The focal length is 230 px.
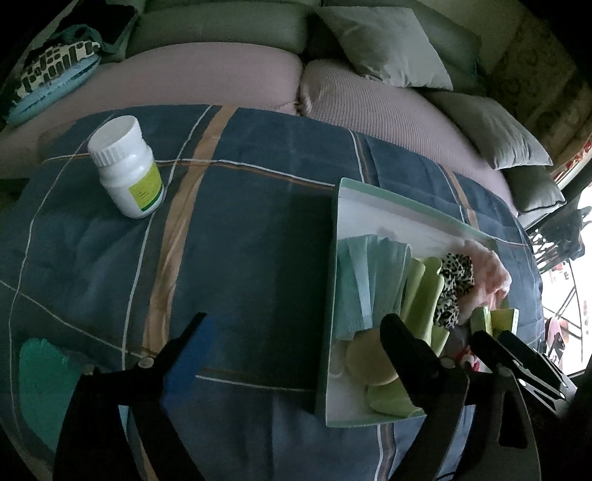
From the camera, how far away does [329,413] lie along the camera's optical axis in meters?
0.155

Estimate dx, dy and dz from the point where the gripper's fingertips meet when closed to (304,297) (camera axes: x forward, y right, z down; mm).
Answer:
(65, 9, 3)

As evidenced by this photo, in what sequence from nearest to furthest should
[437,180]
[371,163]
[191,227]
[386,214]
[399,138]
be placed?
[191,227] → [386,214] → [371,163] → [437,180] → [399,138]

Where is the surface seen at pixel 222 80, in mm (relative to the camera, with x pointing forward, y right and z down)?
(357, -152, -366)

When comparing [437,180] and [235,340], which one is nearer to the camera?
[235,340]

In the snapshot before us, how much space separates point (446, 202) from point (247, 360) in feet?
1.185

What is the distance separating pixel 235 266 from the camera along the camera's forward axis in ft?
0.636

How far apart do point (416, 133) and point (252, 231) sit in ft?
1.447

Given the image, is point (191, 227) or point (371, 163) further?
point (371, 163)

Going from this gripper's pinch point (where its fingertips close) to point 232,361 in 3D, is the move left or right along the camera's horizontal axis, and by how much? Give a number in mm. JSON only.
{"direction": "left", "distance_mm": 49}

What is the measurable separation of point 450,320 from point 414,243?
0.103 m

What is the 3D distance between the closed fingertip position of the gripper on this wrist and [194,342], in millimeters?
61

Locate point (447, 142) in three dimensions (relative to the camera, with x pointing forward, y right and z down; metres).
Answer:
(0.428, 0.386, -0.284)

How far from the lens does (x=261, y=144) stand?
26.1cm

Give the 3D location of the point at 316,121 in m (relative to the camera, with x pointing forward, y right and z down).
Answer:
(0.318, 0.035, -0.212)

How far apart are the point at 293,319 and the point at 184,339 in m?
0.112

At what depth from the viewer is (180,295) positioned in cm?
17.3

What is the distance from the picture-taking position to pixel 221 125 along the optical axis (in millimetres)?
265

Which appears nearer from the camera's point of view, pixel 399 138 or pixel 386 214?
pixel 386 214

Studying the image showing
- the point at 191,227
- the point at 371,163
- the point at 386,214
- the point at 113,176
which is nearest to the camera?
the point at 113,176

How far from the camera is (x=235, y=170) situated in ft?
0.770

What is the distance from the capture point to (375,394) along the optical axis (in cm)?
15.9

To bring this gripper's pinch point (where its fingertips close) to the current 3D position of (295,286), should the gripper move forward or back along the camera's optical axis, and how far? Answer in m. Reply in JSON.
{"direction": "forward", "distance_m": 0.068}

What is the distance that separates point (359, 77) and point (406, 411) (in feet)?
2.395

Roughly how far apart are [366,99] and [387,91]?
138mm

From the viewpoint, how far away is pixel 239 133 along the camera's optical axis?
26.4cm

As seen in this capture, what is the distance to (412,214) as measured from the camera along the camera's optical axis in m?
0.255
